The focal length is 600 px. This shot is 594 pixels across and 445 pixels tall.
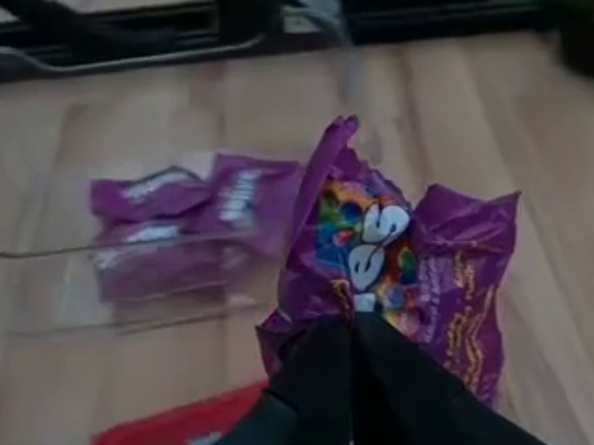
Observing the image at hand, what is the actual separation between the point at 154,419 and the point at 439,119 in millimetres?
311

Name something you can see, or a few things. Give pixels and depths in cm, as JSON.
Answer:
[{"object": "purple candy packet", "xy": [390, 260], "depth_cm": 13.5}]

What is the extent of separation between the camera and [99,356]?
356mm

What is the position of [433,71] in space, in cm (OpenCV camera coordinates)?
(11.6, -12.8, 52.4)

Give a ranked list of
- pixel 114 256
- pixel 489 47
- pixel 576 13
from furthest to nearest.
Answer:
pixel 489 47 > pixel 576 13 > pixel 114 256

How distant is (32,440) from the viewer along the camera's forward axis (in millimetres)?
323

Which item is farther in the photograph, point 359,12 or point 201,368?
point 359,12

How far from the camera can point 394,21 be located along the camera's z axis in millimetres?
552

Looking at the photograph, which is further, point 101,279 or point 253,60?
point 253,60

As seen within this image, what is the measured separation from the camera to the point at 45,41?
563 millimetres

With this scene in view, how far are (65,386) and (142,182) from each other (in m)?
0.146

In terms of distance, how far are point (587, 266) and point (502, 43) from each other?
9.68 inches

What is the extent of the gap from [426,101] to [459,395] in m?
0.449

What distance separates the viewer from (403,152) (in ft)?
1.507

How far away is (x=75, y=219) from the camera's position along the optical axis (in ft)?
1.412

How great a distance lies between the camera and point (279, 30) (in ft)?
1.815

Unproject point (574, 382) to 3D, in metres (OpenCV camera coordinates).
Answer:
(0.151, 0.087, 0.333)

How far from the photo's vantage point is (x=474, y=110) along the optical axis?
19.21 inches
